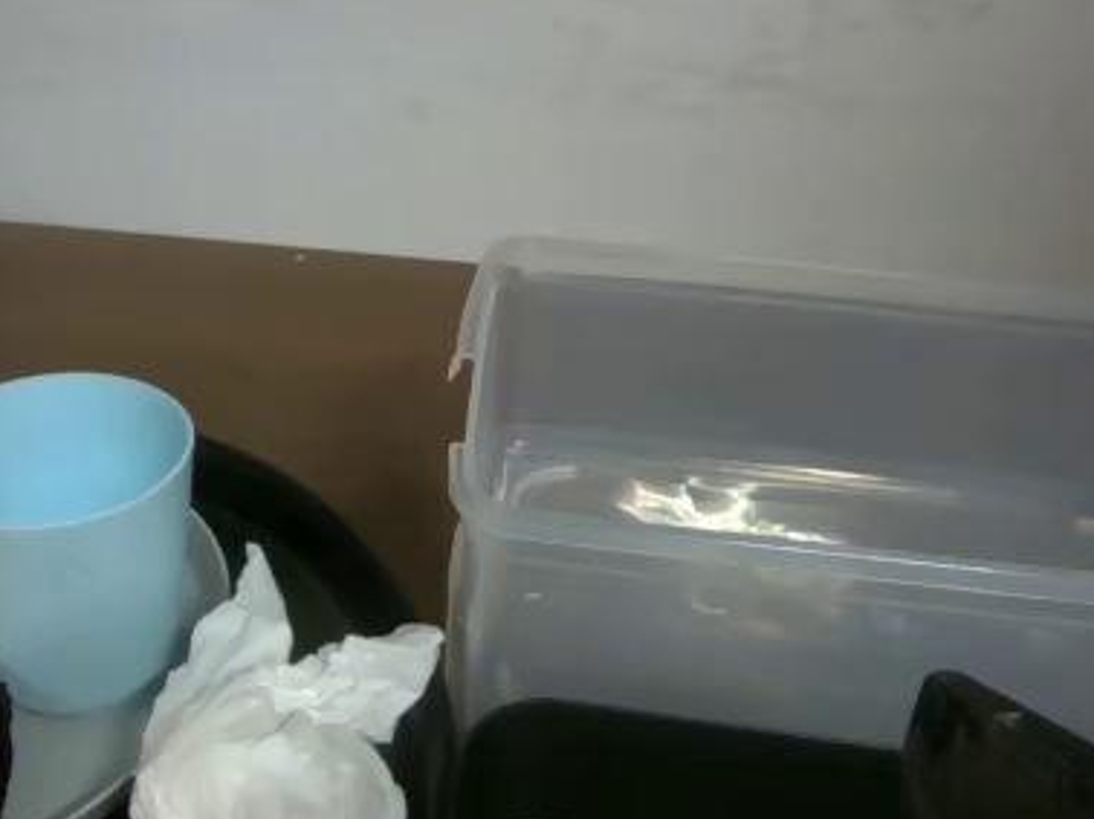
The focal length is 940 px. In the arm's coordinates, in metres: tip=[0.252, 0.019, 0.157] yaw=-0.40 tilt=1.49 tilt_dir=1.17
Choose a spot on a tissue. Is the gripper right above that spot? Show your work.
Tissue: at (273, 750)
Going straight down, the gripper lands: below the image
Error right in the image ≈ -0.039 m
Error up in the image ≈ 0.089 m
Image right, in the arm's axes = (cos(yaw), sin(yaw)) = (cos(-0.40), sin(-0.40)) = (0.921, -0.389)
Image up, in the arm's axes = (-sin(yaw), cos(yaw)) = (0.389, 0.921)
Move = error right * image right + error up * image up = -0.039 * (0.921, -0.389) + 0.089 * (0.389, 0.921) = (-0.001, 0.097) m
New position = tip + move = (0.252, 0.019) + (-0.001, 0.097) = (0.251, 0.116) m
Length of the move = sqrt((-0.001)^2 + 0.097^2) = 0.097 m
Lined up (within 0.02 m)? 0.097 >= 0.02, so no
